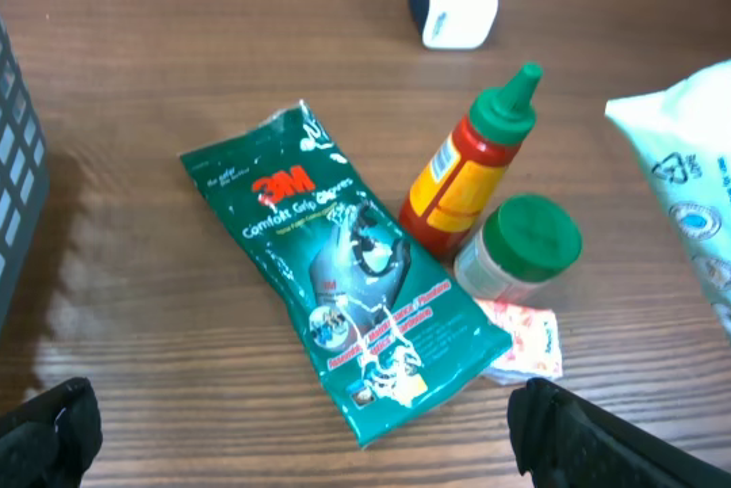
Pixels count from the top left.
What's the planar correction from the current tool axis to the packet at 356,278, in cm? right by 3.6 centimetres; down by 10.6 centimetres
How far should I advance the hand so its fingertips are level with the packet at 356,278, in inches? 9.1 inches
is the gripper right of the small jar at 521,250 no
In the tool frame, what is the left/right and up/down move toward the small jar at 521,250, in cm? right by 14.9 centimetres; down by 6.7 centimetres
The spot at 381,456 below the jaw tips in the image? yes
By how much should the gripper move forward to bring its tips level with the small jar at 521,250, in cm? 20.6 centimetres
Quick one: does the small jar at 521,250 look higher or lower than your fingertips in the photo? higher
